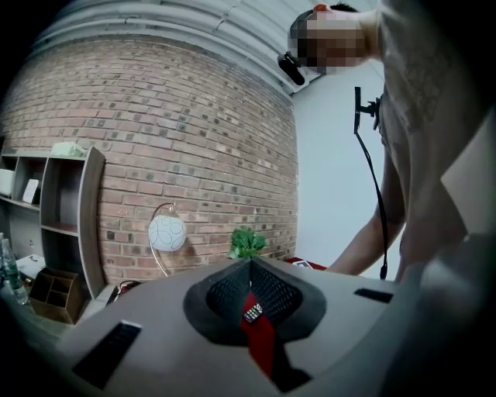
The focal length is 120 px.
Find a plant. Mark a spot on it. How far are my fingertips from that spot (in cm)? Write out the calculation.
Where the fingertips would meet: at (255, 252), depth ≈ 11.0 cm
Plant: at (246, 243), depth ≈ 58.4 cm
Forward = object depth - fingertip depth = 58.4 - 11.0 = 47.4 cm
Right of the fingertips ≈ -1.2 cm
Down from the fingertips ≈ 17.8 cm
Straight-line distance = sqrt(forward^2 + right^2 + down^2) = sqrt(47.4^2 + (-1.2)^2 + 17.8^2) = 50.6 cm
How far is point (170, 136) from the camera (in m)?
0.51
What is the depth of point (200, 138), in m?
0.60
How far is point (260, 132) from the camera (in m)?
0.87
